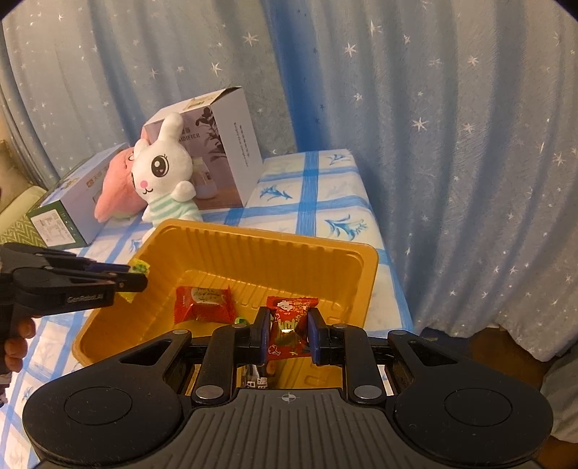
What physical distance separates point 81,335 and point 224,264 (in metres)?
0.197

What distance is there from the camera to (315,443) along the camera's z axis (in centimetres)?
4.2

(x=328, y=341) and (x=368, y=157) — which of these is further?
(x=368, y=157)

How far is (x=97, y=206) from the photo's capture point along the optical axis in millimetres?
425

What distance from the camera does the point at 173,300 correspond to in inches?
12.66

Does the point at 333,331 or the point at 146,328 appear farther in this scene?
the point at 146,328

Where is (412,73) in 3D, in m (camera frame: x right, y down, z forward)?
(0.224, -0.321, 0.377)

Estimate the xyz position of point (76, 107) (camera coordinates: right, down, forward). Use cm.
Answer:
(-79.3, -53.3, 66.7)

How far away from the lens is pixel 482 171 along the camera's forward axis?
0.421m

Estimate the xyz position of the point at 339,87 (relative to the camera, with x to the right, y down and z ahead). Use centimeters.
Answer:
(10.4, -32.9, 47.0)

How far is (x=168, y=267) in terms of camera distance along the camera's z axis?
0.332 metres

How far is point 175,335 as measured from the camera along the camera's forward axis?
8.5 centimetres

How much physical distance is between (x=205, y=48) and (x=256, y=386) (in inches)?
22.51

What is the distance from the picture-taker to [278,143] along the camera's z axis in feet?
1.879

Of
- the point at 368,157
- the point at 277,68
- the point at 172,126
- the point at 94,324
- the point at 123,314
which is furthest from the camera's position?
the point at 368,157

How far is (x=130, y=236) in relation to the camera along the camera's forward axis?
461 mm

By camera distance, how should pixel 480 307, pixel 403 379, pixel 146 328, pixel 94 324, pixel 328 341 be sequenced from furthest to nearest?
pixel 480 307, pixel 146 328, pixel 94 324, pixel 328 341, pixel 403 379

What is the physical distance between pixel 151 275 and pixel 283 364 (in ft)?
0.645

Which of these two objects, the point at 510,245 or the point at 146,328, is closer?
the point at 146,328

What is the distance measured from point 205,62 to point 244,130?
19.9 centimetres

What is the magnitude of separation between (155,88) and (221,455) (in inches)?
30.71

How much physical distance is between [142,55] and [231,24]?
0.979 ft

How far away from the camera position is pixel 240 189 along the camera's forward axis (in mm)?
434
